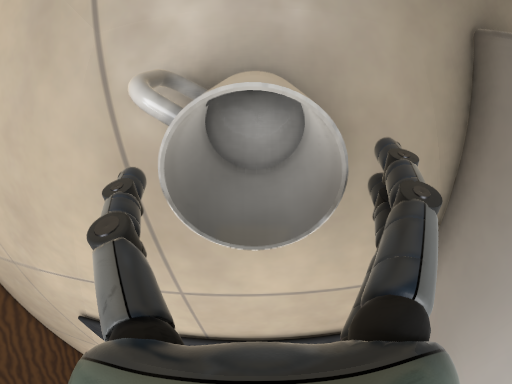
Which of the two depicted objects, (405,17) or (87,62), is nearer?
(405,17)

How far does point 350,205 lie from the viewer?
22.1 cm

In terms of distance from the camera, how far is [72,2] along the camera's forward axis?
10.7cm

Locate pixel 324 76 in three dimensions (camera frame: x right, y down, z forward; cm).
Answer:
(5.1, -8.6, 15.5)

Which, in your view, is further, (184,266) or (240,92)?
(184,266)

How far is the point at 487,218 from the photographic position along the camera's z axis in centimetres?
14.8

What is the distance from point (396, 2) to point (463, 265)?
272 mm

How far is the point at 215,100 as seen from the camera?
6.36 inches

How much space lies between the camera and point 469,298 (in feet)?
0.544

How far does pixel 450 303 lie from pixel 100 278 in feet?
1.135

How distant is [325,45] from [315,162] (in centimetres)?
8.9

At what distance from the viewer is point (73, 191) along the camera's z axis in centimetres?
21.5

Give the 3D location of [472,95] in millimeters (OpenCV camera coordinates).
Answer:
(208, -93, 143)

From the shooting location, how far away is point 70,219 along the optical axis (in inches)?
9.42

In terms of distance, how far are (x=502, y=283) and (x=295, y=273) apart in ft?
0.796

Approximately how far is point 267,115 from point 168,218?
0.146m

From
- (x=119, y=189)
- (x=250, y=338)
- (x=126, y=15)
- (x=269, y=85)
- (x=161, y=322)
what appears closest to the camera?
(x=161, y=322)

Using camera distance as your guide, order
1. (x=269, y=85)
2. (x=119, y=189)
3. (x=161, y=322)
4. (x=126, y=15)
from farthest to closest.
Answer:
1. (x=126, y=15)
2. (x=119, y=189)
3. (x=269, y=85)
4. (x=161, y=322)

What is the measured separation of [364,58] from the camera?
5.70 inches

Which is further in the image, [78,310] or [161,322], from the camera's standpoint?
[78,310]

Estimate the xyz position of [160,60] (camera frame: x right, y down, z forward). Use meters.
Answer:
(-0.072, -0.099, 0.148)

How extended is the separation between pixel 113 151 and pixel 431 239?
0.765 feet

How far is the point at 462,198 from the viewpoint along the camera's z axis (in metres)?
0.187
